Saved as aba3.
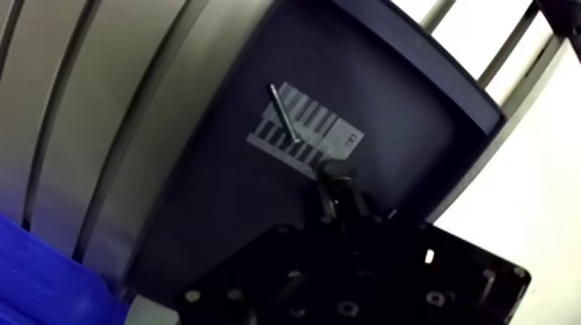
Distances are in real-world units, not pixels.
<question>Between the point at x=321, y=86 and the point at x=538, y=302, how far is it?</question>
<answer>Straight-line distance, the point at x=538, y=302 to the point at x=321, y=86: 332 mm.</answer>
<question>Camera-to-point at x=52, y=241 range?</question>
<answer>Relative to the camera, the point at x=52, y=241 sits at a depth of 202 mm.</answer>
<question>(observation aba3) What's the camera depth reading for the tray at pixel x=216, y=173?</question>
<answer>The tray at pixel x=216, y=173 has a depth from the camera of 175 mm.</answer>
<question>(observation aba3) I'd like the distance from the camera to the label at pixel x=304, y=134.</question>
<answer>The label at pixel x=304, y=134 is at a depth of 166 mm.</answer>
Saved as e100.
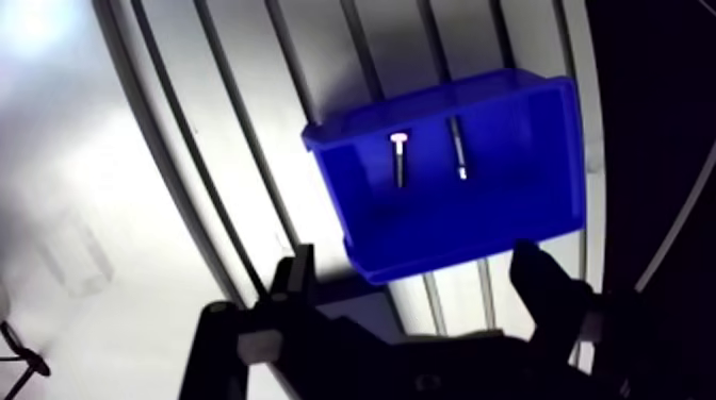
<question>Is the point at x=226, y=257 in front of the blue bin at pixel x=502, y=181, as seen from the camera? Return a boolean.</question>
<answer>false</answer>
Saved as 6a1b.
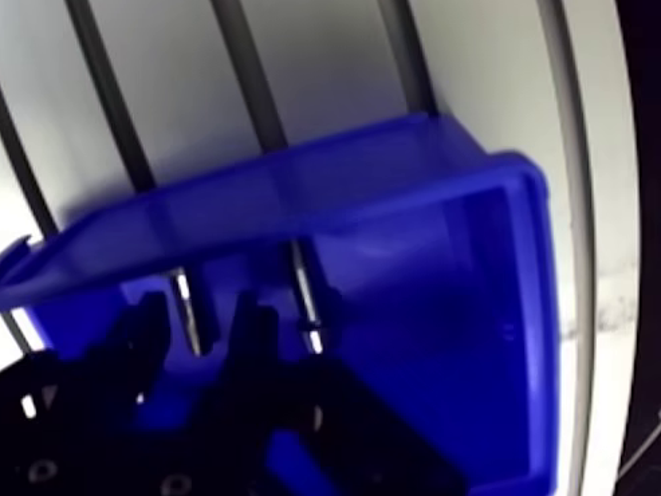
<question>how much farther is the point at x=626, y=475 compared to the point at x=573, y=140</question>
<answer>From the viewpoint, the point at x=626, y=475 is farther than the point at x=573, y=140 by approximately 1377 mm.</answer>
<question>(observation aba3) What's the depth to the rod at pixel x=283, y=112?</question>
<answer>The range from the camera to the rod at pixel x=283, y=112 is 157 mm.</answer>
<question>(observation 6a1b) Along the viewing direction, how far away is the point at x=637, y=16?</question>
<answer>Measured from the camera, the point at x=637, y=16 is 878 mm away.</answer>
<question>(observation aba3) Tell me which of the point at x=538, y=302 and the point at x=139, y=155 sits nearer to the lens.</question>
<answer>Of the point at x=538, y=302 and the point at x=139, y=155, the camera is closer to the point at x=139, y=155.</answer>
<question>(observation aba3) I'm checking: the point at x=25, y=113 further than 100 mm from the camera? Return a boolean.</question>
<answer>true</answer>
